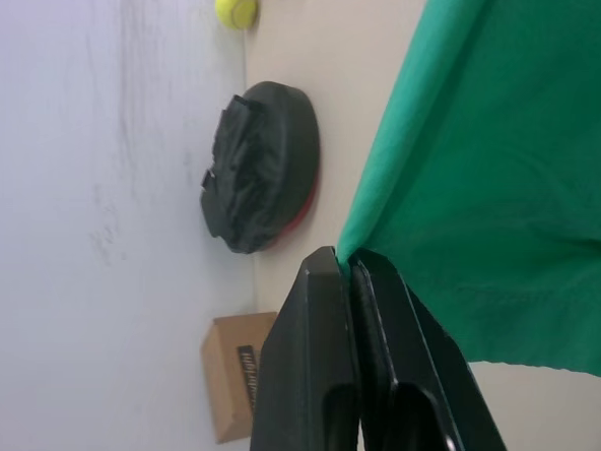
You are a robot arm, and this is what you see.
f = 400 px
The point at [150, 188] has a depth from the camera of 24.6 in.
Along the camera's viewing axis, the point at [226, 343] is 21.3 in out.
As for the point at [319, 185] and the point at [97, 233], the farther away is the point at [97, 233].
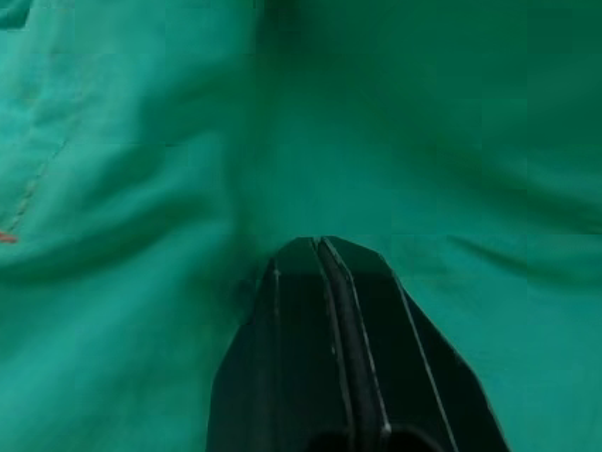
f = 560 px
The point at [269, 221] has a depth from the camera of 3.5 in.
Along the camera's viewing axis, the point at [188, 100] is 3.3 in out.
